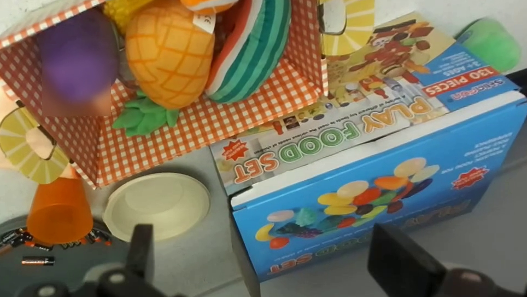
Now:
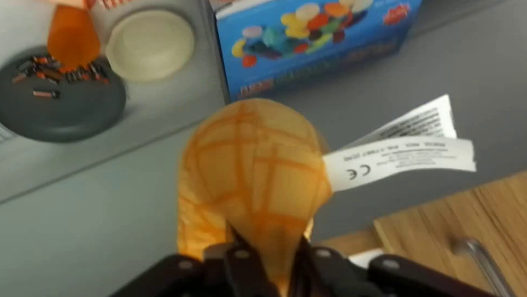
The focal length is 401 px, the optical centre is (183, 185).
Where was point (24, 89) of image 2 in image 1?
[11, 259]
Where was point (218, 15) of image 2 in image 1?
[235, 202]
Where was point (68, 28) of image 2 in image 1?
[53, 207]
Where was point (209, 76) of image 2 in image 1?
[229, 228]
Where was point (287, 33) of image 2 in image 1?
[327, 211]
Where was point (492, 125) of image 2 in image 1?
out of view
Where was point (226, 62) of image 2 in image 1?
[249, 246]
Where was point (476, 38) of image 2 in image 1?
out of view
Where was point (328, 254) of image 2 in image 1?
on the gripper
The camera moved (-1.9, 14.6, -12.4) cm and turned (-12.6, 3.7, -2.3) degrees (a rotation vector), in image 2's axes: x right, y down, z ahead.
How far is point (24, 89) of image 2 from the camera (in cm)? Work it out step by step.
Match in image 1: (11, 259)
Lens distortion: small
With the camera's turn undone = (11, 259) rotated by (12.6, -3.7, 2.3) degrees = (-19, 163)
Parallax in y = 163 - 89 = 74 px
Pixels from centre = 163 - 185 = -22 px
Depth = (focal length * move down - pixels from centre * move ahead) / parallax = (401 * 14.6 - (-22) * (-12.4)) / 74 = (5854.6 - 272.8) / 74 = 5581.8 / 74 = 75.4 cm
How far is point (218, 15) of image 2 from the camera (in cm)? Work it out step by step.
Match in image 1: (235, 202)
Lens distortion: small
With the camera's turn undone = (235, 202) rotated by (12.6, -3.7, 2.3) degrees = (210, 115)
Parallax in y = 115 - 15 = 100 px
Pixels from centre = 115 - 185 = -70 px
Depth = (focal length * move down - pixels from centre * move ahead) / parallax = (401 * 14.6 - (-70) * (-12.4)) / 100 = (5854.6 - 868) / 100 = 4986.6 / 100 = 49.9 cm
